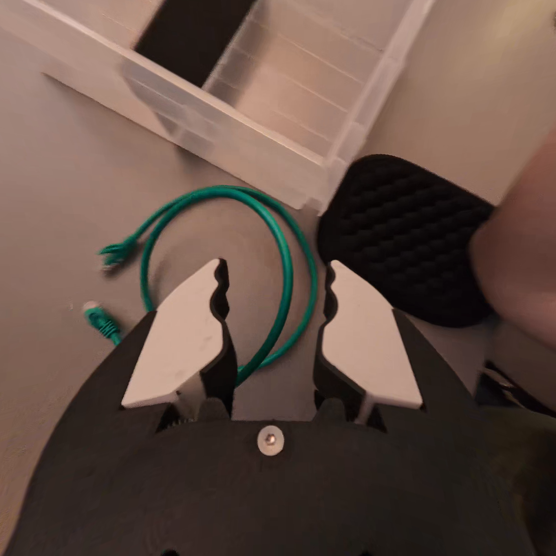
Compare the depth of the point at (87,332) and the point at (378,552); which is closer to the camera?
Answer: the point at (378,552)
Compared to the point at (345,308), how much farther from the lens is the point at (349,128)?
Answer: 91 mm
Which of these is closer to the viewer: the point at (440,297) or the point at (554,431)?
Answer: the point at (440,297)
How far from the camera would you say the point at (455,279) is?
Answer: 211 mm
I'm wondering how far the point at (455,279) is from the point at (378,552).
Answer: 230 mm
